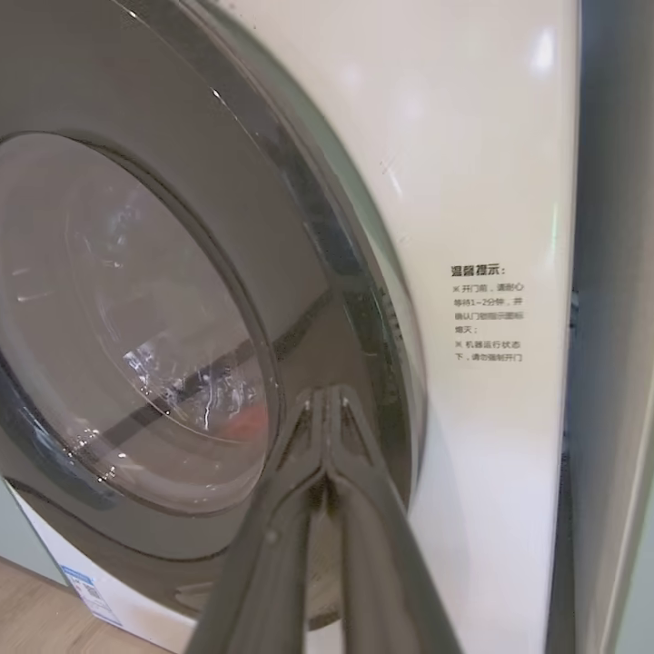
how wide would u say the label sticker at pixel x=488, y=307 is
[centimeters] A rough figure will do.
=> Something like 3 centimeters.
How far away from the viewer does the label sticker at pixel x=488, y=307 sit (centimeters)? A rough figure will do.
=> Around 19 centimeters.
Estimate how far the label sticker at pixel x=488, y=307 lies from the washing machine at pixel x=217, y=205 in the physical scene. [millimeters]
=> It comes to 124 millimeters.
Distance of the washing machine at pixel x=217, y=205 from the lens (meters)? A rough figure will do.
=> 0.19 meters or so.
